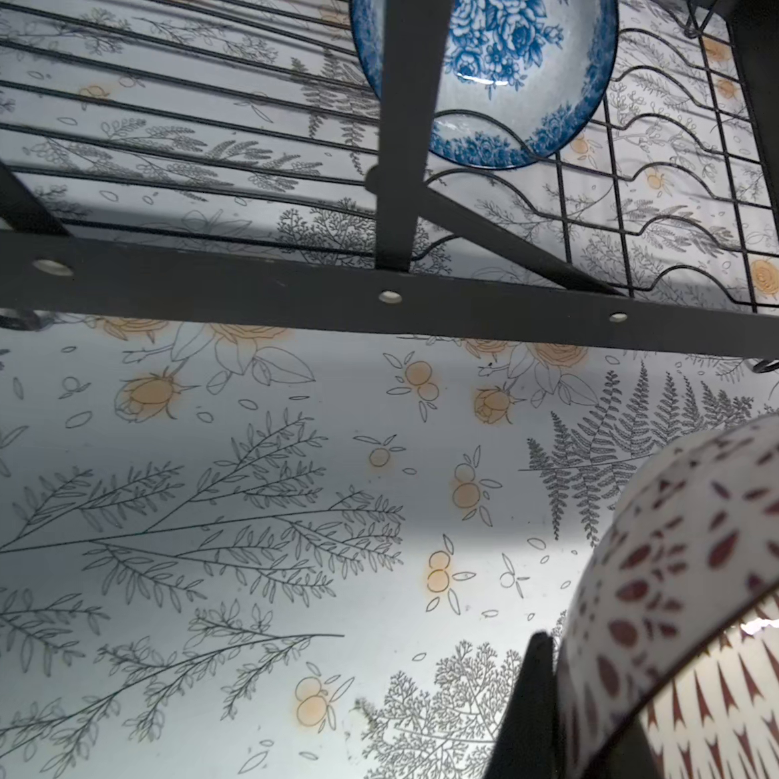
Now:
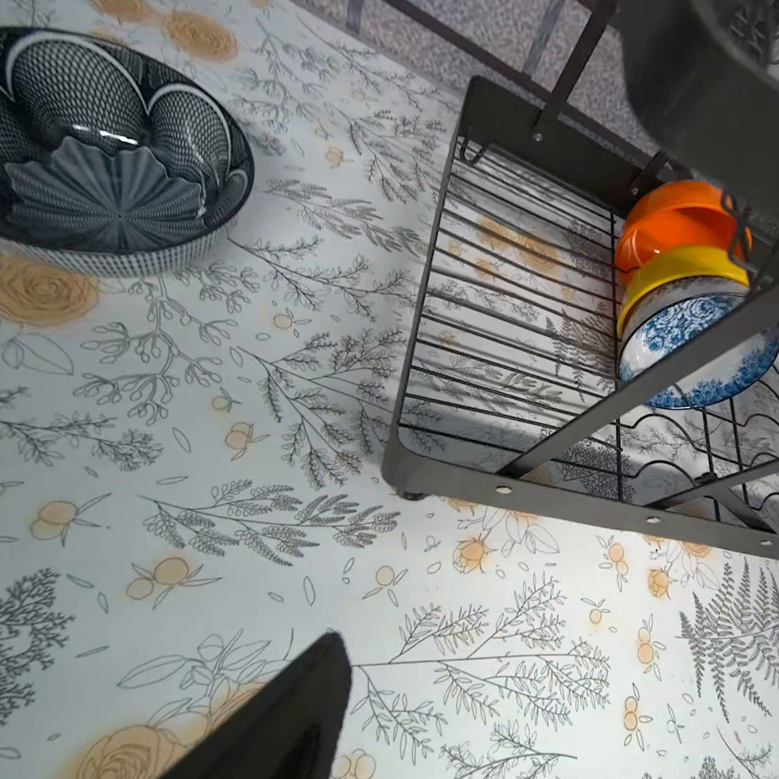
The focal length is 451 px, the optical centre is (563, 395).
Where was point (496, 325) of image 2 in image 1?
[196, 70]
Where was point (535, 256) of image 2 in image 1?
out of view
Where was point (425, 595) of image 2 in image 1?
[62, 457]
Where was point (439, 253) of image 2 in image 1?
out of view
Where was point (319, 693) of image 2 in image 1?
on the gripper
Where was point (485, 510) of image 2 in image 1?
[176, 334]
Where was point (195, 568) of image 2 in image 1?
out of view
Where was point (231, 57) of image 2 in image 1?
out of view
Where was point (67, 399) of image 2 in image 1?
out of view
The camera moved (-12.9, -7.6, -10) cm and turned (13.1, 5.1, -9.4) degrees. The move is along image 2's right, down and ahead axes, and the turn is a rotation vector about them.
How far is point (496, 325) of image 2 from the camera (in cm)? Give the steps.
In image 1: (196, 70)
Lens distortion: small, but non-square pixels can throw off triangulation
Depth: about 33.5 cm
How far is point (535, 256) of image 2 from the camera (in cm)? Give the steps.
In image 1: out of view, so can't triangulate
Depth: about 38.2 cm
